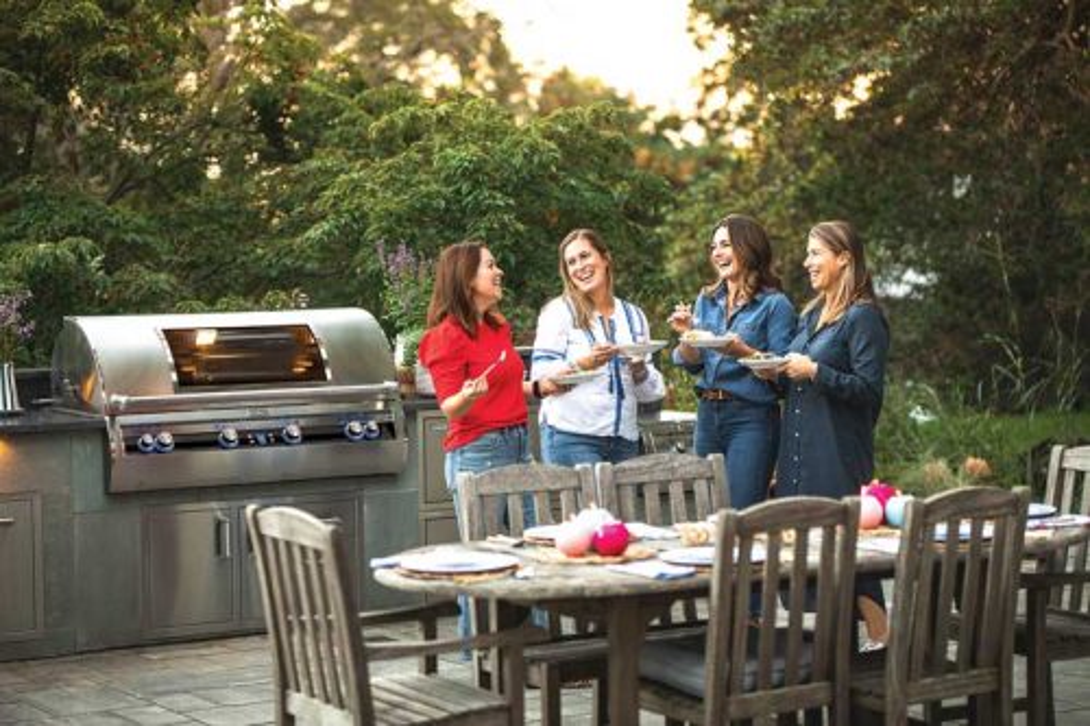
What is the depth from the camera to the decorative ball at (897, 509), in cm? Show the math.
Opposite edges: (901, 495), (890, 526)
Actual size across the line of sight ~ 9.7 cm
Apparent size = sqrt((901 - 890)**2 + (526 - 495)**2) = 33 px
Focal length ~ 2040 px
Depth = focal length * actual size / apparent size = 2040 * 9.7 / 33 = 599.6 cm
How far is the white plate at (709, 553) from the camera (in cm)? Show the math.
Opposite edges: (658, 557), (765, 554)
Actual size across the line of sight ~ 28.4 cm
Apparent size = sqrt((765 - 658)**2 + (557 - 554)**2) = 107 px
Depth = focal length * actual size / apparent size = 2040 * 28.4 / 107 = 541.5 cm
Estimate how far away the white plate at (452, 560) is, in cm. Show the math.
Opposite edges: (399, 560), (520, 560)
Actual size across the line of sight ~ 31.6 cm
Apparent size = 520 - 399 = 121 px
Depth = focal length * actual size / apparent size = 2040 * 31.6 / 121 = 532.8 cm
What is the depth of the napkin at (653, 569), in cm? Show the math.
Opposite edges: (612, 565), (693, 575)
Actual size across the line of sight ~ 20.9 cm
Apparent size = sqrt((693 - 612)**2 + (575 - 565)**2) = 82 px
Depth = focal length * actual size / apparent size = 2040 * 20.9 / 82 = 520.0 cm
